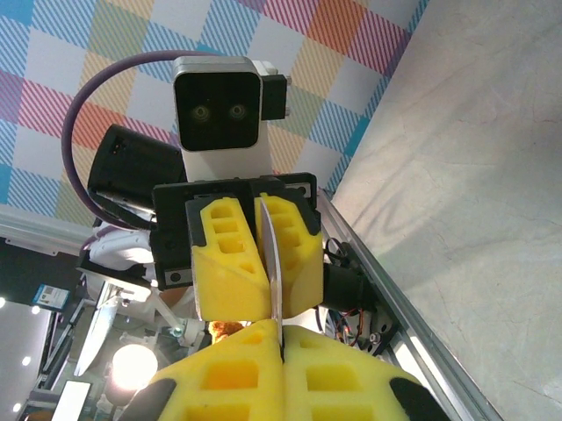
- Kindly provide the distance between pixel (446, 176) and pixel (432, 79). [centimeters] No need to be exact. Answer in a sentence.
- The vector from pixel (446, 176) to pixel (432, 79) has a length of 18 cm.
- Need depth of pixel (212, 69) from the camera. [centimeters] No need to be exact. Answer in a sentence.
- The distance between the lens and pixel (212, 69) is 16 cm.
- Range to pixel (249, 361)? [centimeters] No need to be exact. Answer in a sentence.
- Measured from the camera, pixel (249, 361) is 7 cm away.
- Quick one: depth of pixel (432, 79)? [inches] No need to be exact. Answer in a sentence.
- From the lens, pixel (432, 79) is about 20 in away.
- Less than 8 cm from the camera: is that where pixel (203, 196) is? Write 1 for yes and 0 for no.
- 0
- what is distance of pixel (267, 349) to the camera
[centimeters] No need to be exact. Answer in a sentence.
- The camera is separated from pixel (267, 349) by 8 cm.
